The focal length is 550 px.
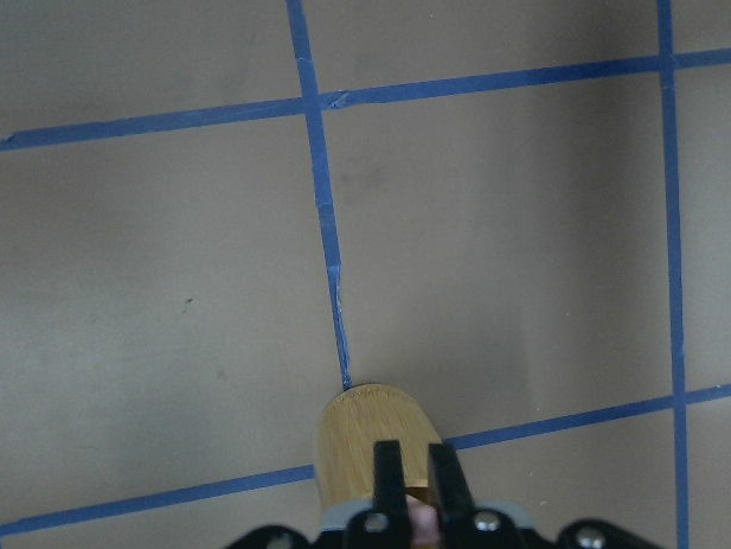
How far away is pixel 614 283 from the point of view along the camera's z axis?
378 mm

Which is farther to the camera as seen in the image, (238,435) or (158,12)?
(238,435)

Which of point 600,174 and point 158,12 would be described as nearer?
point 158,12

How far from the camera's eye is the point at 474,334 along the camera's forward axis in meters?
0.372

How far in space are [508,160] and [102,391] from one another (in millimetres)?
297

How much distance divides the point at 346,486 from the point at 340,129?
206mm

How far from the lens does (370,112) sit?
0.341 metres

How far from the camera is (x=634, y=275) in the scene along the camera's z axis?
1.242ft

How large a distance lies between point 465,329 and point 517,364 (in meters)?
0.046

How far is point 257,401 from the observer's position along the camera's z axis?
36.1 centimetres

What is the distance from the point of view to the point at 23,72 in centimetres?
31.6

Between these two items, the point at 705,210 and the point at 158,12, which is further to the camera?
the point at 705,210

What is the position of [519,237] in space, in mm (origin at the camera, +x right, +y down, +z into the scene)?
(102, -24, 365)

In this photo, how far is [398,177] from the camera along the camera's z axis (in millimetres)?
349

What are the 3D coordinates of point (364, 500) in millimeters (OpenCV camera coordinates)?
(0, 57, 137)

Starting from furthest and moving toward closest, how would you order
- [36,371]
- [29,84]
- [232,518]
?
1. [232,518]
2. [36,371]
3. [29,84]

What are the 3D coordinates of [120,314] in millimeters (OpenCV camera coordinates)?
(-151, 25, 342)

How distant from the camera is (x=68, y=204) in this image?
329 mm

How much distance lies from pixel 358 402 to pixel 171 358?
122 millimetres

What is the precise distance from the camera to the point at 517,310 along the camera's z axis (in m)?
0.373

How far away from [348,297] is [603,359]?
0.187 metres

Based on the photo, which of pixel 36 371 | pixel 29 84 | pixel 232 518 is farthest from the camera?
pixel 232 518

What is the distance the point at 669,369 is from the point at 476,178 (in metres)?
0.201
